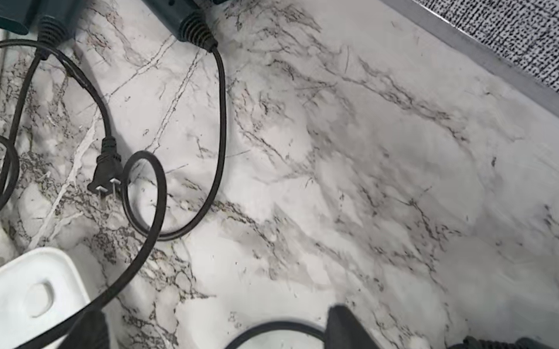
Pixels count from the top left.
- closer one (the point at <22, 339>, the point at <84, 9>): the point at <22, 339>
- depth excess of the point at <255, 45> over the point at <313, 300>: 6 cm
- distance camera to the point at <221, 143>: 30 cm
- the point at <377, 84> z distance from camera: 34 cm
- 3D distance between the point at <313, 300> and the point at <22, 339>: 18 cm
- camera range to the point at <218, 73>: 31 cm
